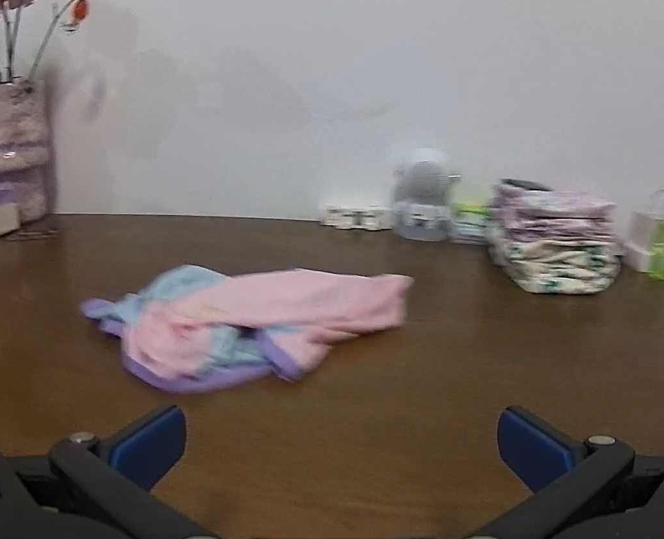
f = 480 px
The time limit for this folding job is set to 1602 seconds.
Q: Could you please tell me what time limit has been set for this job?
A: The time limit for this job is 1602 seconds.
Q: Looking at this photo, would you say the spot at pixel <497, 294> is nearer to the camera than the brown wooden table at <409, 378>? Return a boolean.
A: False
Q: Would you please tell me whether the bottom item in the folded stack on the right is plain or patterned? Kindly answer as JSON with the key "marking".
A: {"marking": "patterned"}
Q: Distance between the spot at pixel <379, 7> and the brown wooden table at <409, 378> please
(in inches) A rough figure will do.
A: Somewhere around 22in.
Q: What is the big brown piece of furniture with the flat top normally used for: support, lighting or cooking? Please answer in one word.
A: Support
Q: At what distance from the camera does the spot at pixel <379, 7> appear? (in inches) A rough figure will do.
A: Its depth is about 26in.
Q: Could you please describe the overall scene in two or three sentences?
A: A crumpled piece of multicoloured fabric lies on a brown surface in front of a plain, pale wall. Several items stand along the back, including a stack of folded fabric on the right and a vase-like container with stems on the left. Two gripper fingers with blue pads reach in from the bottom corners.
